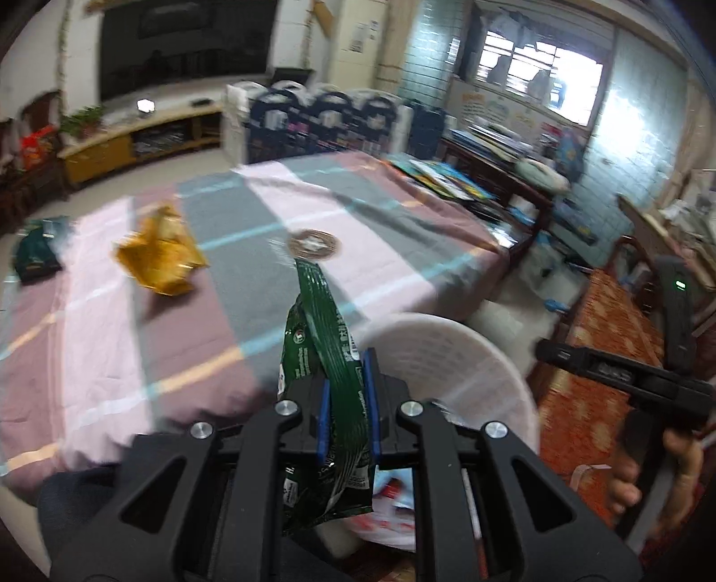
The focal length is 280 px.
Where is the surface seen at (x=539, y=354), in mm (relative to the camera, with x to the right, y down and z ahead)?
(156, 54, 178)

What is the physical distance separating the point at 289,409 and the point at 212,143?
2626 mm

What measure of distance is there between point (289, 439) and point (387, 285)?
0.34 meters

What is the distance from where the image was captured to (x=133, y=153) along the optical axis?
4.935 ft

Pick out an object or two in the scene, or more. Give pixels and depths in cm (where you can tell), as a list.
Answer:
- barred window (544, 76)
- crumpled yellow foil wrapper (159, 255): 28.9 cm
- pale tiled wall (627, 130)

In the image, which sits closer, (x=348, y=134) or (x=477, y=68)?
(x=348, y=134)

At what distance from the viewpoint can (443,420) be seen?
73mm

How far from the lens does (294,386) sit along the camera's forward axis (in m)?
0.09

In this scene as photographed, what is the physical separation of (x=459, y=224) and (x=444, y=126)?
2.09m

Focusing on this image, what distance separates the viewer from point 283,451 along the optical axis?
65 mm

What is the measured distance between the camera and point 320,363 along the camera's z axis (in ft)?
0.34

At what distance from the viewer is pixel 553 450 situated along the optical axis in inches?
12.27

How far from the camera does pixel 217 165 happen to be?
1.75 m

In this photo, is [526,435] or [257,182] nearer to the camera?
[526,435]

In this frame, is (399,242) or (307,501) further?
(399,242)

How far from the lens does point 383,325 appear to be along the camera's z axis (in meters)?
0.33

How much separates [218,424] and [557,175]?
1.21m

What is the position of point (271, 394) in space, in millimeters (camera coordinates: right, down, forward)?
(-78, 111, 265)
